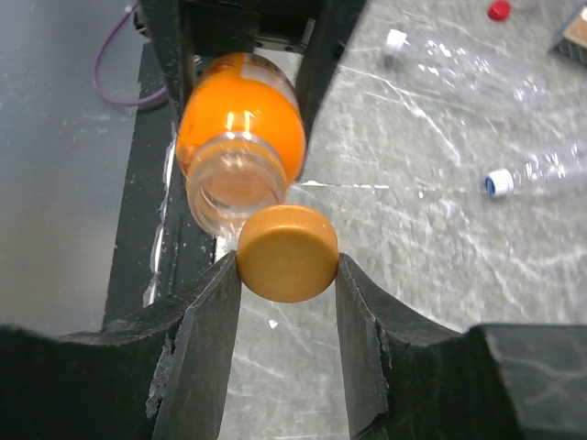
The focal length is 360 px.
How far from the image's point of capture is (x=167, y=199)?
442 mm

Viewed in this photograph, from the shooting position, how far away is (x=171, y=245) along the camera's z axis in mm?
427

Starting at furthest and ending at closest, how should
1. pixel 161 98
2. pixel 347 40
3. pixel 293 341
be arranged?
1. pixel 161 98
2. pixel 293 341
3. pixel 347 40

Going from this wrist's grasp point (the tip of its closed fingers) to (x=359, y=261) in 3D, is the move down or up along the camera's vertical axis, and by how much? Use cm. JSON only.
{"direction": "down", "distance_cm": 3.4}

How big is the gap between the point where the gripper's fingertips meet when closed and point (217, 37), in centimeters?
14.7

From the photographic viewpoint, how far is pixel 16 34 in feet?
1.66

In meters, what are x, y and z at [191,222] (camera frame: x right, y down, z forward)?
(-0.133, 0.005, 0.438)

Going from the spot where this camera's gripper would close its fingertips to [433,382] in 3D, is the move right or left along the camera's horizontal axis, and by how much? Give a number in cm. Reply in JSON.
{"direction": "right", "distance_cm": 2.2}

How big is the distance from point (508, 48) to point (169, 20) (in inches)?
21.52

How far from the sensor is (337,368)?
1.306 feet

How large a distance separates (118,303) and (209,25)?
0.33 meters

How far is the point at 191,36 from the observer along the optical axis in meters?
0.20

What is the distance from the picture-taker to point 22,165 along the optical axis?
450mm

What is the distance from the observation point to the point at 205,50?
0.22m

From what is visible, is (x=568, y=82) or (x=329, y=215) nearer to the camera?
(x=329, y=215)

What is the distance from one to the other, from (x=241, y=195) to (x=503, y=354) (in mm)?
114

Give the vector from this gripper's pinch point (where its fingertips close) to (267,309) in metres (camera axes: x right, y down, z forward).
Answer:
(-0.032, 0.086, 0.264)

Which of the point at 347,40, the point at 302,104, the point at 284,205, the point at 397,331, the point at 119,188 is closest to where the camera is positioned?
the point at 397,331

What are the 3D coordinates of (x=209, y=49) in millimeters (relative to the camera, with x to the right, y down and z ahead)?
(-56, -104, 220)

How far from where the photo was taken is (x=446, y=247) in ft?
1.45

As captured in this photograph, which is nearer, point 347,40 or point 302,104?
point 347,40

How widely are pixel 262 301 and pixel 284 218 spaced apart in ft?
1.00

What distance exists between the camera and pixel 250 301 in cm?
41.5

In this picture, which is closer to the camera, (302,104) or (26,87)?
(302,104)

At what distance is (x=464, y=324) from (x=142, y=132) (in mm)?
464

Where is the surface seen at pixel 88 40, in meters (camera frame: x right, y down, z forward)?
(-0.301, -0.252, 0.506)

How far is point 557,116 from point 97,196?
2.052ft
